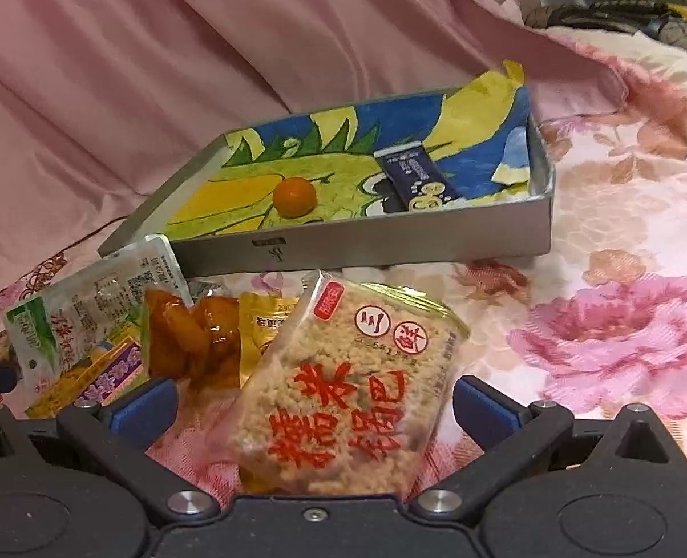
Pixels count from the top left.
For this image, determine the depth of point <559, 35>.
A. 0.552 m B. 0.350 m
B
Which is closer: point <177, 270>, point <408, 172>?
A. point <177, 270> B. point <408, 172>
A
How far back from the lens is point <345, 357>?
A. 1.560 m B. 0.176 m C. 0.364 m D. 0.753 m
B
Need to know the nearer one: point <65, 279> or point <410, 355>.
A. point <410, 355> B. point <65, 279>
A
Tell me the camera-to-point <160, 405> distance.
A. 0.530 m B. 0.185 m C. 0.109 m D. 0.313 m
C
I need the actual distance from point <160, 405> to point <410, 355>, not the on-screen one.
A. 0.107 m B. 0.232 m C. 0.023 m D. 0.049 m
A
